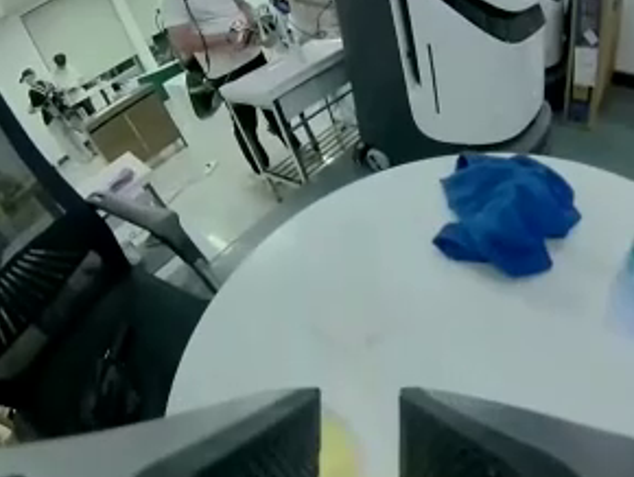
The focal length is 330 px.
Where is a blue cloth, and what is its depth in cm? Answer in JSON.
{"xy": [503, 206], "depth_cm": 24.1}
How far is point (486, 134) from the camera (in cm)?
104.8
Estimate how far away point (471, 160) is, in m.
0.330
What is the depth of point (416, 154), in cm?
125.3
